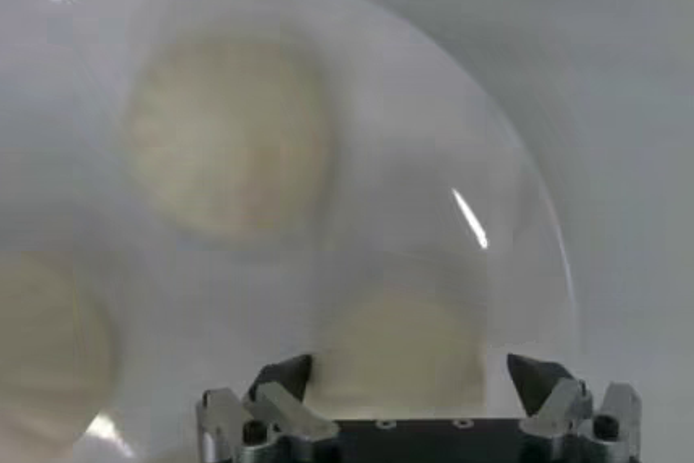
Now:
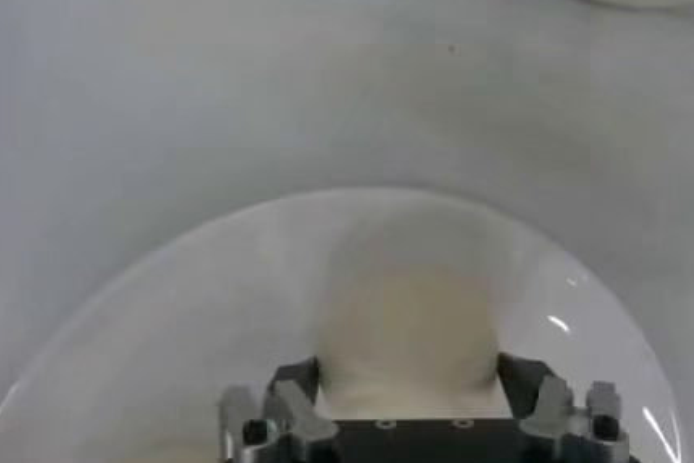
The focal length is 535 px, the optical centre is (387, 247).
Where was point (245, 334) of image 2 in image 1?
[47, 136]
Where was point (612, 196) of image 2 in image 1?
out of view
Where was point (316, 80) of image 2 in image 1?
out of view
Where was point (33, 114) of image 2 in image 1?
out of view
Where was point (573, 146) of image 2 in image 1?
out of view
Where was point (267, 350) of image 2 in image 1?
[78, 153]
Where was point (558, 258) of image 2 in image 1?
[382, 19]
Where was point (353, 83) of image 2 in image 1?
out of view
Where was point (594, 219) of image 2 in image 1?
out of view
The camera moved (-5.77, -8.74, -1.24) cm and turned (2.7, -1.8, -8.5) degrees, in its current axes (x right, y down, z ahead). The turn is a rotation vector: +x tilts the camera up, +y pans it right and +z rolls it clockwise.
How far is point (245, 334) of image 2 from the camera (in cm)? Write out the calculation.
In image 1: (47, 136)
Lens distortion: small
With the camera's turn undone = (47, 136) rotated by (-2.7, 1.8, 8.5) degrees = (91, 118)
Disparity in y = 118 − 334 = -216 px
Pixels from centre = 118 − 247 = -129 px
Depth = (focal length × move down − pixels from centre × move ahead) ÷ disparity = (535 × (-8.74) − (-129) × (-1.24)) ÷ (-216) = (-4675.9 − 159.96) ÷ (-216) = -4835.86 ÷ (-216) = 22.4 cm
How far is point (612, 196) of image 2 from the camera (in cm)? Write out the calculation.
In image 1: out of view, so can't triangulate
Depth ≈ 27.2 cm
